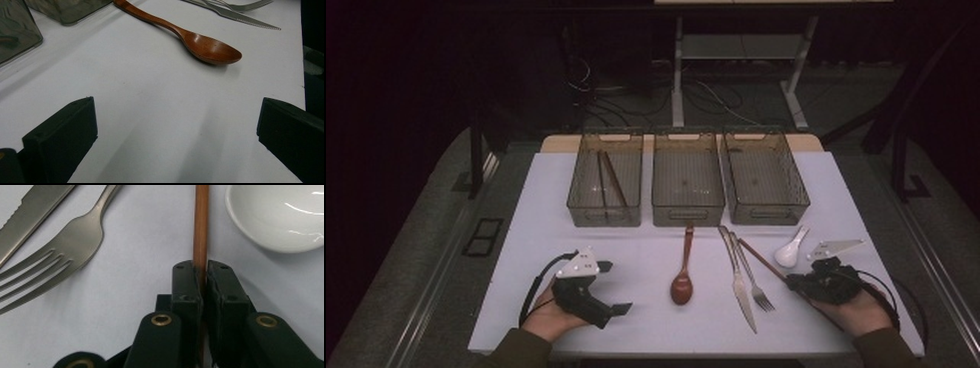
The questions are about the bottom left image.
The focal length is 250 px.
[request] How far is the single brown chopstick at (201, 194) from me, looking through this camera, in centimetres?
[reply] Somewhere near 12.1 centimetres.
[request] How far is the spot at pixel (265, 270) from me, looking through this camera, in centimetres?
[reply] Somewhere near 11.1 centimetres.
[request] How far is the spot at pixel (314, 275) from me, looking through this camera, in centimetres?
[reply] Somewhere near 10.9 centimetres.
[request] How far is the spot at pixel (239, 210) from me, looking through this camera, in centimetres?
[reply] Somewhere near 10.4 centimetres.
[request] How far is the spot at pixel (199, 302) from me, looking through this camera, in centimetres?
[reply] Somewhere near 7.4 centimetres.
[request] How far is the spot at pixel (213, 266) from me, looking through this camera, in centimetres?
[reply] Somewhere near 9.0 centimetres.
